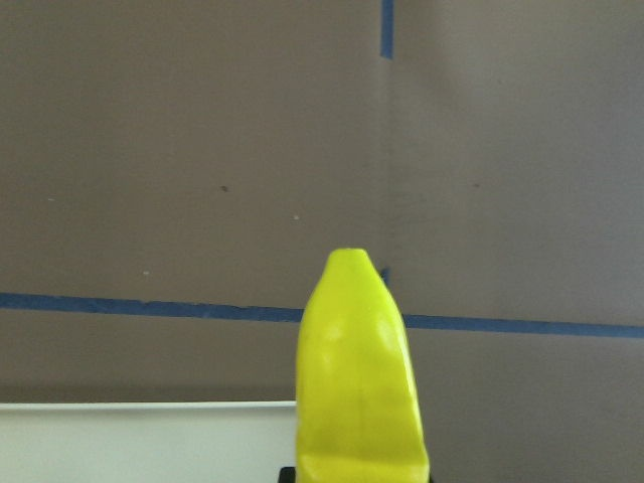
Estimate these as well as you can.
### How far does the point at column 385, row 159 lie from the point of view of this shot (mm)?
359 mm

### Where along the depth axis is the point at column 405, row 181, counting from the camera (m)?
0.360 m

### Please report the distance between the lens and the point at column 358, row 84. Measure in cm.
36.2 cm

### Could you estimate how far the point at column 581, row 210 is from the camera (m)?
0.383 m

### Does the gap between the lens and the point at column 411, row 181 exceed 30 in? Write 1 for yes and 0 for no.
0

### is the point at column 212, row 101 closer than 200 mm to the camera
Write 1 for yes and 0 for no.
0

